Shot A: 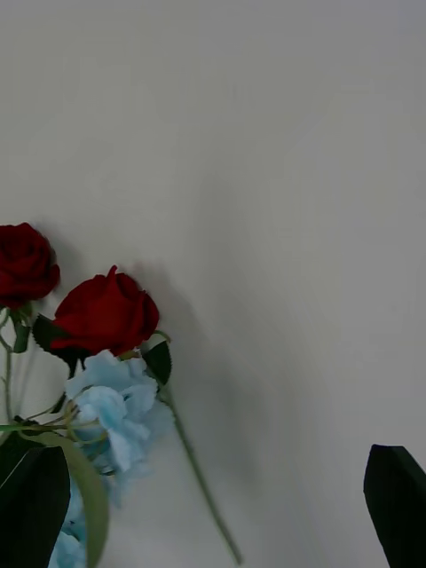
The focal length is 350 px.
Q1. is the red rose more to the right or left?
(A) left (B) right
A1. (A) left

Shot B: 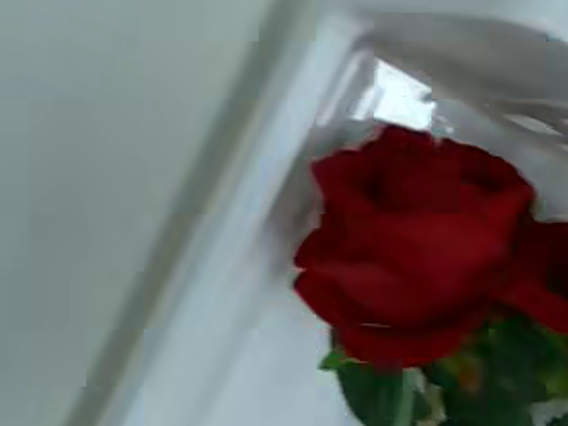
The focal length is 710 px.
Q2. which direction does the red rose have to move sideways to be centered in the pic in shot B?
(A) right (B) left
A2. (B) left

